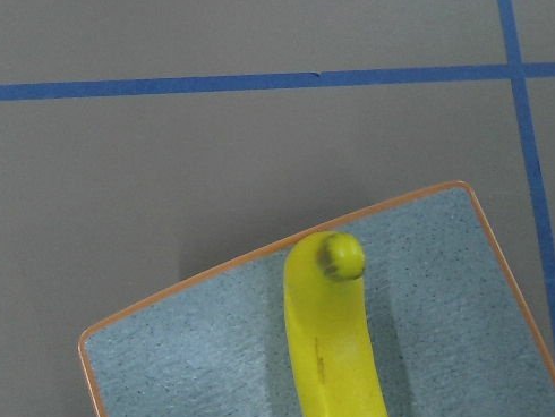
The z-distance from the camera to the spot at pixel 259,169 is 32.6 cm.
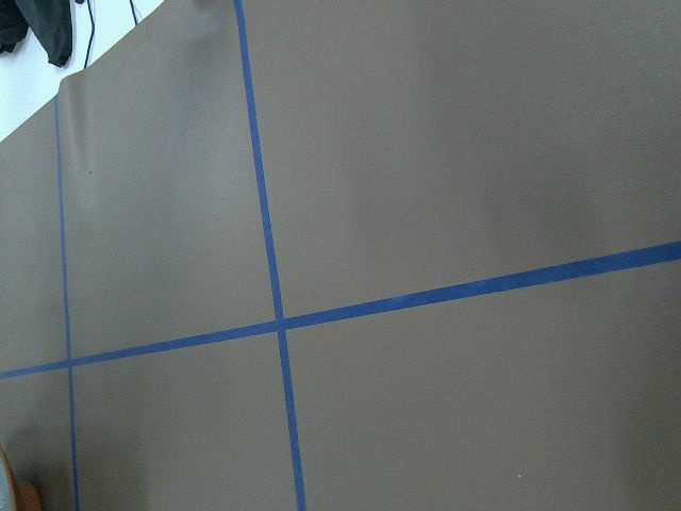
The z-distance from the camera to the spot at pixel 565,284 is 31.0 cm.
